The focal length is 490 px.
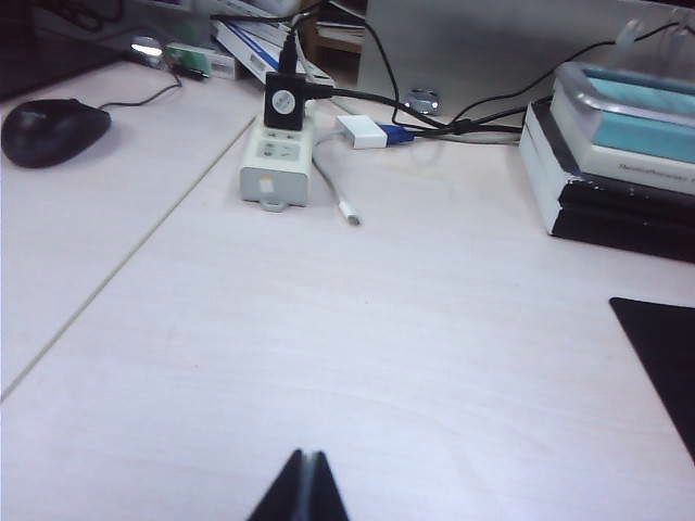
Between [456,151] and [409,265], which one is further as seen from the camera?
[456,151]

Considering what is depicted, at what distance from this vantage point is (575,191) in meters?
0.42

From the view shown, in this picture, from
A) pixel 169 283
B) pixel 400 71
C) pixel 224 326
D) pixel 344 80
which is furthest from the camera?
pixel 344 80

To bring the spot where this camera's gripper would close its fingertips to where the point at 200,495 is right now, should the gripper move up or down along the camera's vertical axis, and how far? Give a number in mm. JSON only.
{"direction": "down", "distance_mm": 62}

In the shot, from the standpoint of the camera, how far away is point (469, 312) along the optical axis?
0.34 meters

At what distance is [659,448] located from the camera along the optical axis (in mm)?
265

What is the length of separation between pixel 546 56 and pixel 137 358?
56.8 cm

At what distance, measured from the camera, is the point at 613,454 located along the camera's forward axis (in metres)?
0.26

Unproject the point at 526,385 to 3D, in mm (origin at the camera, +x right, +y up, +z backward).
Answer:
(99, -72, -288)

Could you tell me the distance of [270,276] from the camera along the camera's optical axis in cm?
33.7

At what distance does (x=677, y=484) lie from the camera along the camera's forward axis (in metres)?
0.25

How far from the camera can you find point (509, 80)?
0.62 meters

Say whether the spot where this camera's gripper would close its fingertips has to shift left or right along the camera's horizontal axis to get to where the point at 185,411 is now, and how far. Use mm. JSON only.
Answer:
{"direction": "left", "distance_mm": 75}

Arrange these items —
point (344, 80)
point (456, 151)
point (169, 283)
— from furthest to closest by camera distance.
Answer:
point (344, 80) > point (456, 151) > point (169, 283)

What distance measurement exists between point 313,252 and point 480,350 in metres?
0.14

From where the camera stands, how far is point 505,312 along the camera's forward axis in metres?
0.34

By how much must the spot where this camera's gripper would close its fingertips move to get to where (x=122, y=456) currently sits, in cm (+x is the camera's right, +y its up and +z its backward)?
(-9.5, -4.9, -12.6)

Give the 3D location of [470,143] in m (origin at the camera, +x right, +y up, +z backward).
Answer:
(0.135, 0.140, -0.586)

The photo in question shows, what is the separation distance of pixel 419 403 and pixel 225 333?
0.388 feet

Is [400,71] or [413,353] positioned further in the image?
[400,71]

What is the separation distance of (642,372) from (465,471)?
149mm

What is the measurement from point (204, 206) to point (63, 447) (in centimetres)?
21.7

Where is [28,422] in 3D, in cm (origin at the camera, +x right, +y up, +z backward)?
(-15.1, -7.4, -22.7)

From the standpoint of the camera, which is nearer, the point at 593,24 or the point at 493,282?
the point at 493,282

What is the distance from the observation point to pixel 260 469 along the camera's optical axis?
225mm

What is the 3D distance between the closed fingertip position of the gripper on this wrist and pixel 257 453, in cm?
15.0

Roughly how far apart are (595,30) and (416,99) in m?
0.22
